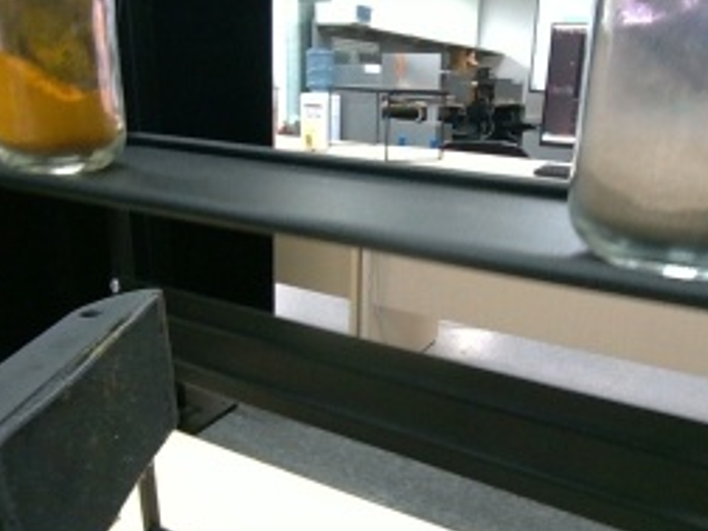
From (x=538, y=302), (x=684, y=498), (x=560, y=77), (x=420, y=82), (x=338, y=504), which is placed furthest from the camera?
(x=420, y=82)

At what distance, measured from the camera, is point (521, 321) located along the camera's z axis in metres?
1.435

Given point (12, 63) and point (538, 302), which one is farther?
point (538, 302)

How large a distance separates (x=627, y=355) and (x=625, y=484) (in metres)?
1.195

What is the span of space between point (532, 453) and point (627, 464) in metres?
0.038

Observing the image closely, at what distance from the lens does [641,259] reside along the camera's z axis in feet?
0.458

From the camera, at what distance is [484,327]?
1.492 m

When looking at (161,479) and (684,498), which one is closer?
(684,498)

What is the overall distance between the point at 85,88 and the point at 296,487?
0.359m

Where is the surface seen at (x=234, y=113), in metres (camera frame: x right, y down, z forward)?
(-0.275, -0.353, 1.446)

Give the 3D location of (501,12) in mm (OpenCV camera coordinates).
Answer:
(1396, -2382, 5681)

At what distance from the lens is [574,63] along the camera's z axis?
1.858m

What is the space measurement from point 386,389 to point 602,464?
0.098 metres

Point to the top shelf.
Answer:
(366, 220)

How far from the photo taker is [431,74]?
467.9 centimetres

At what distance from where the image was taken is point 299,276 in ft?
5.960

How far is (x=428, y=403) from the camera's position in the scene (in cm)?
27.1

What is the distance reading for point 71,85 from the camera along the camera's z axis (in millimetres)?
253
